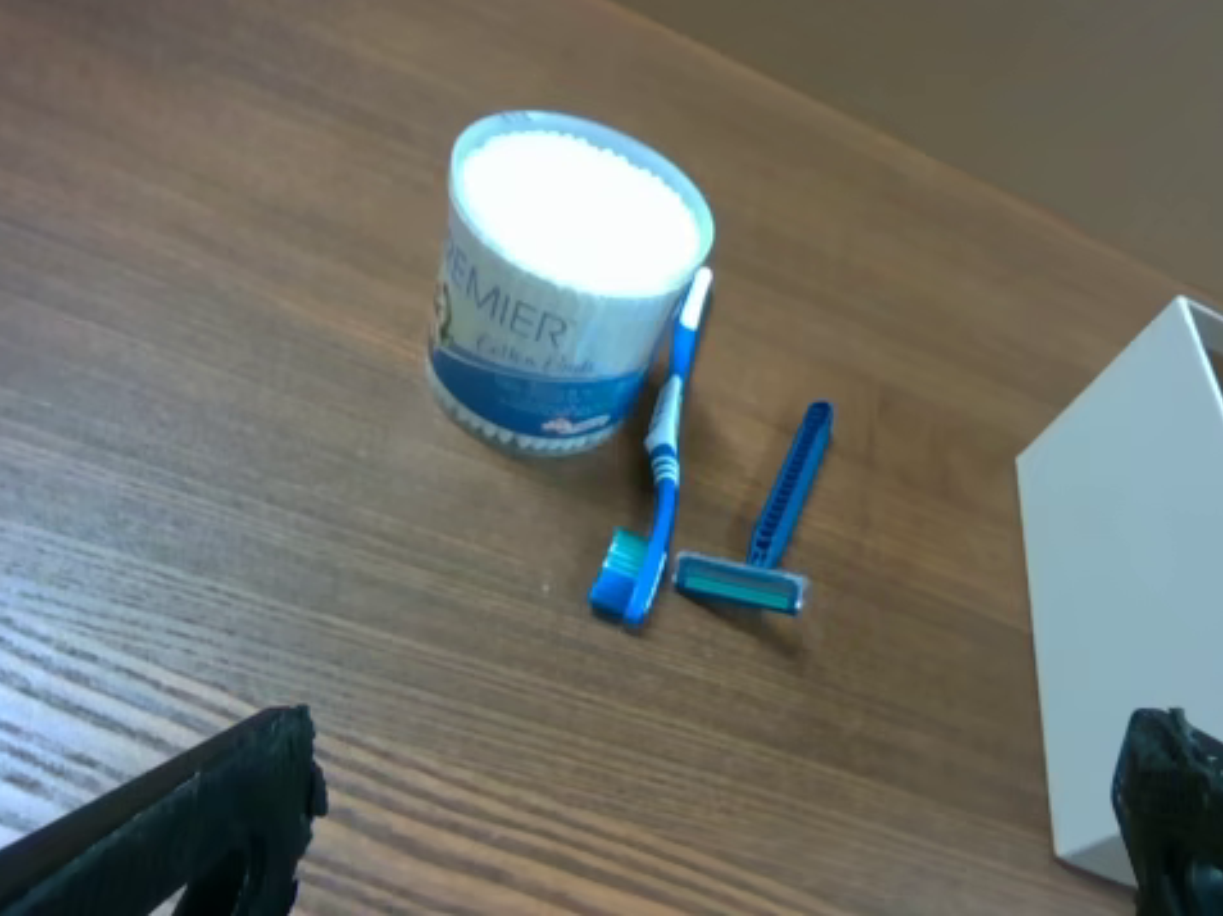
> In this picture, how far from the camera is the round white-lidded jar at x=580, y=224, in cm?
Its depth is about 25cm.
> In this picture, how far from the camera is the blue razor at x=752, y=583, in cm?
Its depth is about 27cm.
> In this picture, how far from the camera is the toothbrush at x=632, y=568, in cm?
Its depth is about 26cm.
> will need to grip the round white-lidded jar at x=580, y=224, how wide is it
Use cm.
7cm
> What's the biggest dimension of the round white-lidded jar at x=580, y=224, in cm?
Around 11cm long.
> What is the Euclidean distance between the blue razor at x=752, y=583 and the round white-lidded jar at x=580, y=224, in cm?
~12cm
